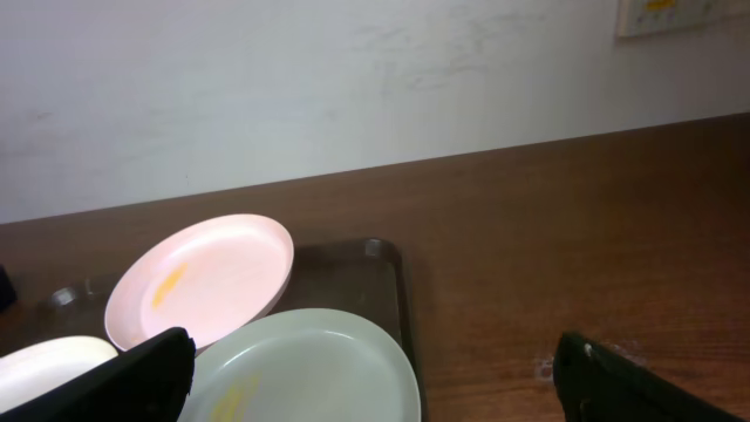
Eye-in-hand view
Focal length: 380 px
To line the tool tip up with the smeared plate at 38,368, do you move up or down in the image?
down
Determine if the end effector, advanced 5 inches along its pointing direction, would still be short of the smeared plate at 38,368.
Yep
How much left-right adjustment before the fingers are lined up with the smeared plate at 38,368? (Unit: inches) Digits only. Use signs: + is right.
-12
